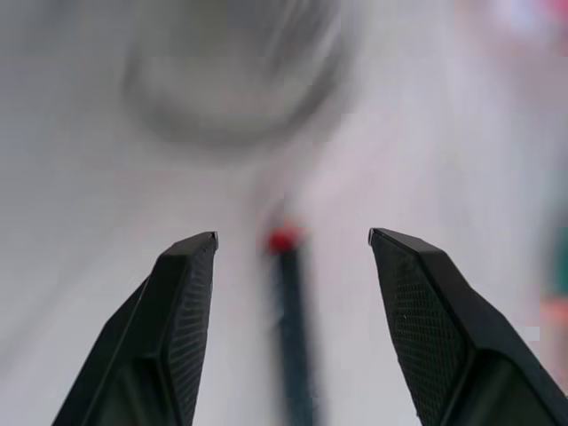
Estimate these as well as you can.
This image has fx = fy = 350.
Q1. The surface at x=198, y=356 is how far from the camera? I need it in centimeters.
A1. ~7.7 cm.

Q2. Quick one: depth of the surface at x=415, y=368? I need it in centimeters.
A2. ~7.4 cm.

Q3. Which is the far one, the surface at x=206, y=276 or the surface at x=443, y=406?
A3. The surface at x=206, y=276.

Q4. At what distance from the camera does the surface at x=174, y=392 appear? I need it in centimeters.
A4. ~6.4 cm.

